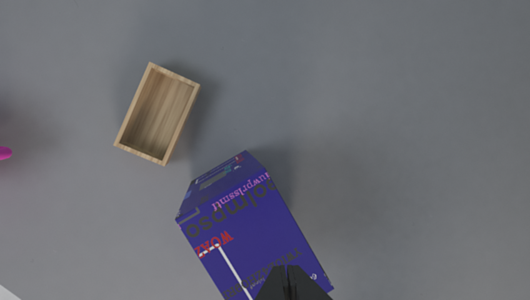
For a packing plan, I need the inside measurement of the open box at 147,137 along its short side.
about 4.5cm
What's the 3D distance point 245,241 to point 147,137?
about 19.6cm
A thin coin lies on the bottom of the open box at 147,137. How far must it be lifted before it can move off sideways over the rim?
about 2.9cm
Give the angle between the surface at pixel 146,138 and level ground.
about 0 deg
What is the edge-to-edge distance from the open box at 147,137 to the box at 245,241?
about 3.1cm
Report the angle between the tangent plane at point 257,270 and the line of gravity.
about 90 deg
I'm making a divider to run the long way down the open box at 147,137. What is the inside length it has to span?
about 8.0cm
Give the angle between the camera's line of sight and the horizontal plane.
about 82 deg
